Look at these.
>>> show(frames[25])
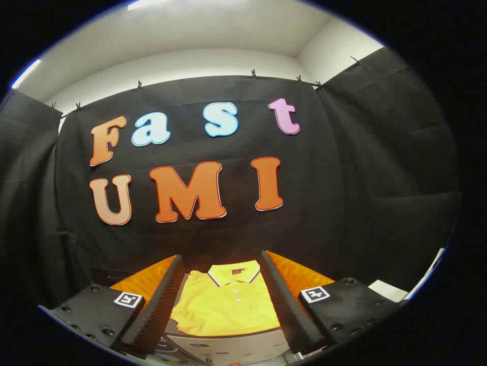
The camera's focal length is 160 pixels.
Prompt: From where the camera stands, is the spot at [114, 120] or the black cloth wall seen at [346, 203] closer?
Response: the spot at [114, 120]

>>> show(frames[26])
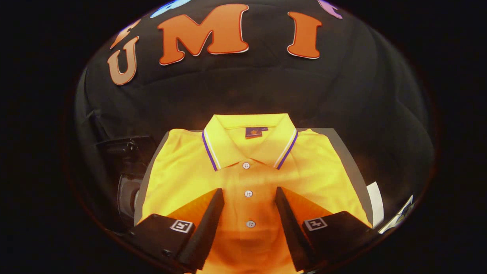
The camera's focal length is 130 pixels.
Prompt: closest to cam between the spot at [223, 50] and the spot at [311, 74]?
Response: the spot at [223, 50]

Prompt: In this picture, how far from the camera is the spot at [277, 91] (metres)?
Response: about 0.580 metres

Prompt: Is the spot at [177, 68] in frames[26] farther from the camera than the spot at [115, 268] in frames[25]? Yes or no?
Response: no

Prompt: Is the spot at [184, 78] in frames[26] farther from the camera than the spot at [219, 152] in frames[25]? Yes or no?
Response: no

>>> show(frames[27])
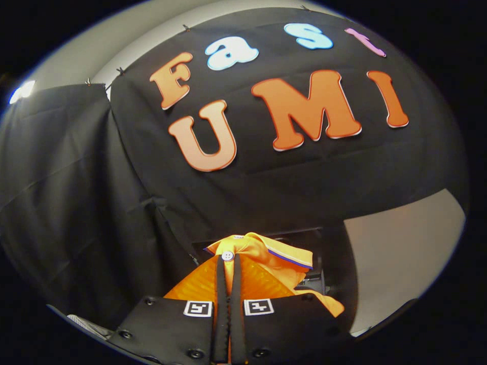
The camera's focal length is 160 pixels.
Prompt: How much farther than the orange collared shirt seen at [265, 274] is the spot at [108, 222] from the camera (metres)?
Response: about 0.451 metres

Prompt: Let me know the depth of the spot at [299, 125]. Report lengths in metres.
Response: about 0.582 metres

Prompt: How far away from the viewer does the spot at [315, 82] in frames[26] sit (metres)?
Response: about 0.531 metres

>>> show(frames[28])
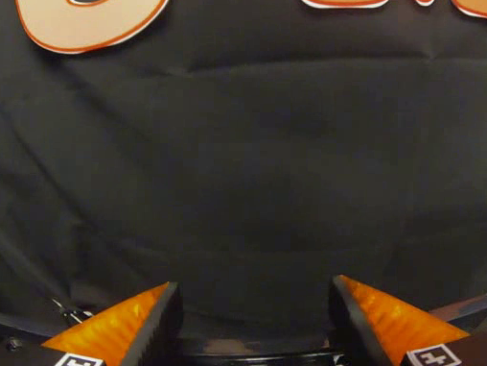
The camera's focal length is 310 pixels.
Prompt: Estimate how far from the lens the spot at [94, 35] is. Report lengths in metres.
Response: about 0.345 metres

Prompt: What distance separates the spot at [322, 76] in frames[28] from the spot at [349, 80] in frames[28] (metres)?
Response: about 0.037 metres

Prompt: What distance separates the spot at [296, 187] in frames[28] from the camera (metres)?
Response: about 0.473 metres

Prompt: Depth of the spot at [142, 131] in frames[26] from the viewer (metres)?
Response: about 0.705 metres

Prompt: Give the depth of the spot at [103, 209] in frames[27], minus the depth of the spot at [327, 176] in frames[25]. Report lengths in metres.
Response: -0.480 metres

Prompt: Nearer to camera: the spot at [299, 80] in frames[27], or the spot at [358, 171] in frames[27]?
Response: the spot at [299, 80] in frames[27]

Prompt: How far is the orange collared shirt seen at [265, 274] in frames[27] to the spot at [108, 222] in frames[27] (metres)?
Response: about 0.798 metres

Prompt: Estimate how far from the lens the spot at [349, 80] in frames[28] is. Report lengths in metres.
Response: about 0.368 metres

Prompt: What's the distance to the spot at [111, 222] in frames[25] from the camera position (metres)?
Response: about 0.717 metres

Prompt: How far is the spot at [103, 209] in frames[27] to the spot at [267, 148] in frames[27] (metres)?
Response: about 0.818 metres

